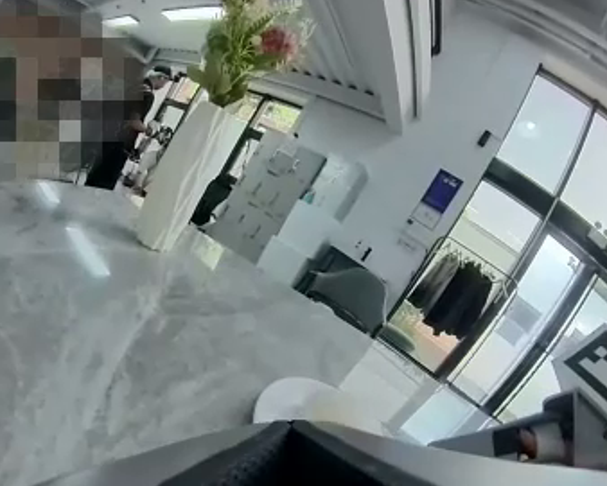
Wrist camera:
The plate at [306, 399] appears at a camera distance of 0.23 m.
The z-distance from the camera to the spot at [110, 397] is 0.12 m.
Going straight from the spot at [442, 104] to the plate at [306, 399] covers 3.81 m.
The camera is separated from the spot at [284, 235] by 3.06 m.
